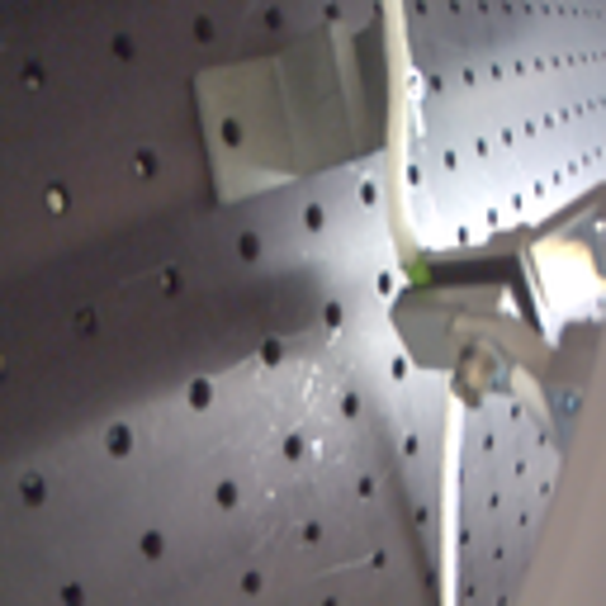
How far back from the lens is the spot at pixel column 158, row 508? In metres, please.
0.130
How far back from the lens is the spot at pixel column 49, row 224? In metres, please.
0.112
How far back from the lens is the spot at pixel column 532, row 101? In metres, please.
0.239
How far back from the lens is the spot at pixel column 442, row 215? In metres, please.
0.196
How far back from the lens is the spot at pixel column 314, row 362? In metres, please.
0.159
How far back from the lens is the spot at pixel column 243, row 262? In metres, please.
0.144
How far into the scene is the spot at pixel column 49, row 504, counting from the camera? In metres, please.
0.113
